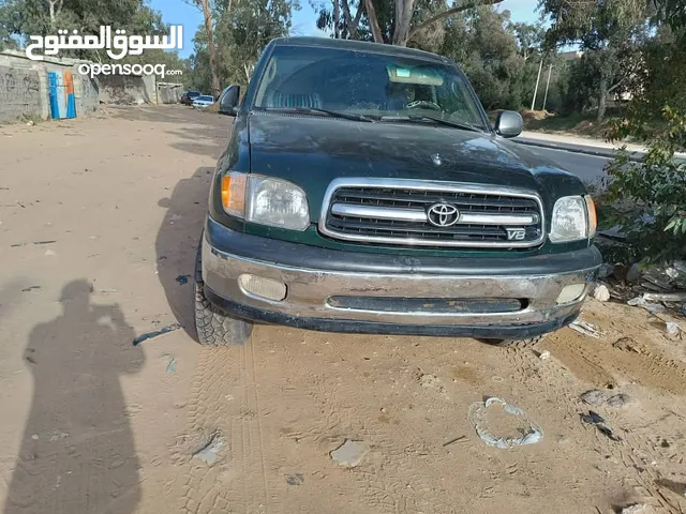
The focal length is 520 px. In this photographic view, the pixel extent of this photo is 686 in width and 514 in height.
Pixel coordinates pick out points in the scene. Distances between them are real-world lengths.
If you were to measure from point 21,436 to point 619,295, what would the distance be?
4.35m

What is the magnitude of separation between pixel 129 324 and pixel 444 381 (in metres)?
2.01

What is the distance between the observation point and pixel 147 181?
7895 mm

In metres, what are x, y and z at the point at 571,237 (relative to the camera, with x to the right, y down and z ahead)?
(1.17, -0.10, 2.64)

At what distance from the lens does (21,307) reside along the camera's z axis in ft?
11.3

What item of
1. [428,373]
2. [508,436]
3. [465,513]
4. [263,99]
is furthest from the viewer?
[263,99]

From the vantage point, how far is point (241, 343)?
3.00 metres

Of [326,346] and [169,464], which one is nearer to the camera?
[169,464]

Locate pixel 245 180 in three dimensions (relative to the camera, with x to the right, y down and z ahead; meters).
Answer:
(-0.46, -0.36, 2.42)

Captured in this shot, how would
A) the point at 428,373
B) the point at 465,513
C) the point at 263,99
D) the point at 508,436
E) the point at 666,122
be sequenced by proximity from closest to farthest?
the point at 465,513 < the point at 508,436 < the point at 428,373 < the point at 263,99 < the point at 666,122

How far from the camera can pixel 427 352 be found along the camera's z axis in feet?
10.6

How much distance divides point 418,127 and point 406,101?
0.50 metres

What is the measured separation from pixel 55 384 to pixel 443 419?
6.48ft

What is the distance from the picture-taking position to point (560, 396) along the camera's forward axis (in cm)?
286

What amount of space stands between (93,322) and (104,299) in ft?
1.23

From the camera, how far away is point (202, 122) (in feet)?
78.8

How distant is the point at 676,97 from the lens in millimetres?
4109

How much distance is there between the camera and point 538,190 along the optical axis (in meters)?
2.53

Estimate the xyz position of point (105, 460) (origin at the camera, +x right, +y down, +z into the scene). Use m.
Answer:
(-0.99, 0.85, 2.14)

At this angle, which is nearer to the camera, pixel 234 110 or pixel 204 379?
pixel 204 379

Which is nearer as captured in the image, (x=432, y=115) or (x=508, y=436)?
(x=508, y=436)

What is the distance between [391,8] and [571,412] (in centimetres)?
1999

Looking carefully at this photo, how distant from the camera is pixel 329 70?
3.76 metres
